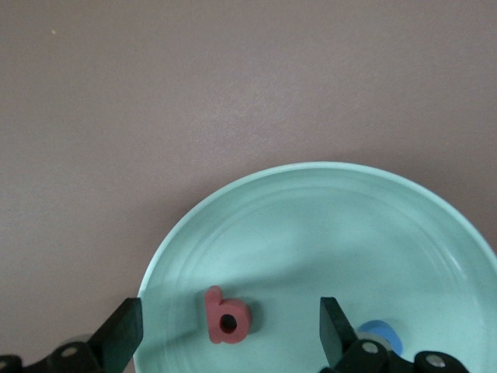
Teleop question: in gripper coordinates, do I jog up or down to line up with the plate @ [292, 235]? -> up
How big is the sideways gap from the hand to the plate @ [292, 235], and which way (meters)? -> right 0.034m
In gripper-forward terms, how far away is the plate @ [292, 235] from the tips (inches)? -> about 0.4in
